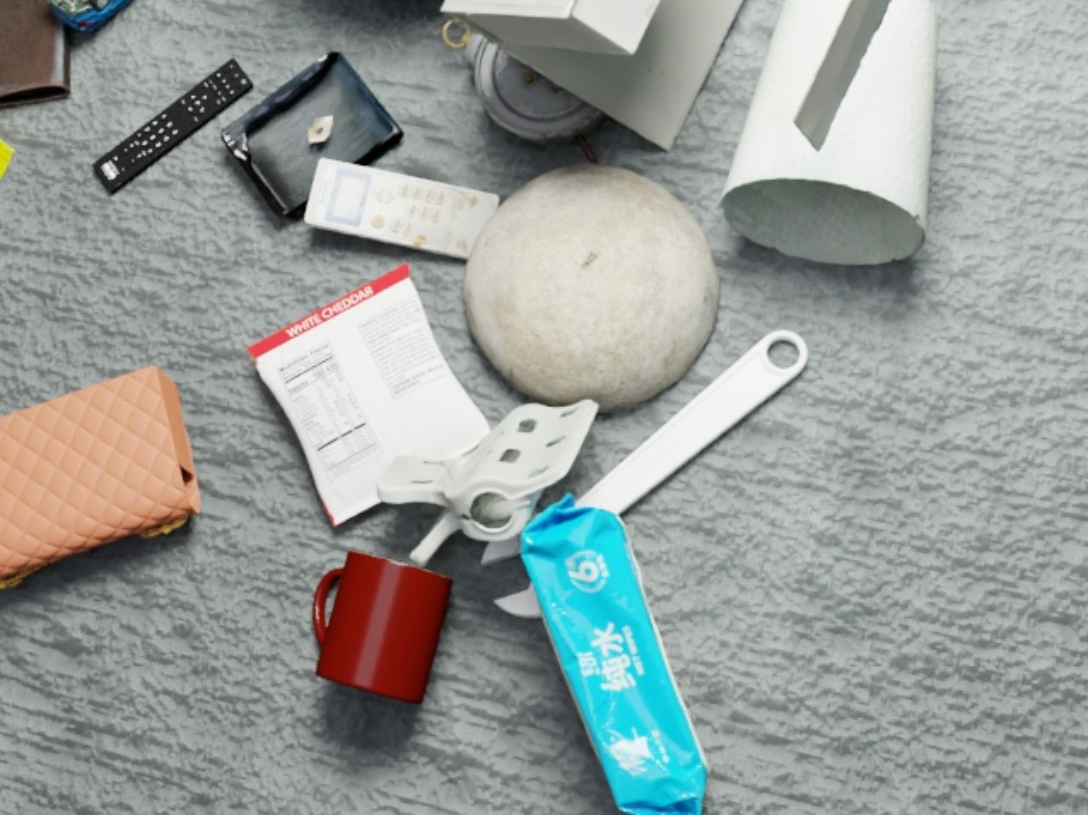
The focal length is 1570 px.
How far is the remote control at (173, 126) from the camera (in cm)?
122.7
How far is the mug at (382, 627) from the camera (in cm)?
104.4
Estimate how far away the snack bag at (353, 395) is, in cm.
110.5
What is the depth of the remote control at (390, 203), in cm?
114.5
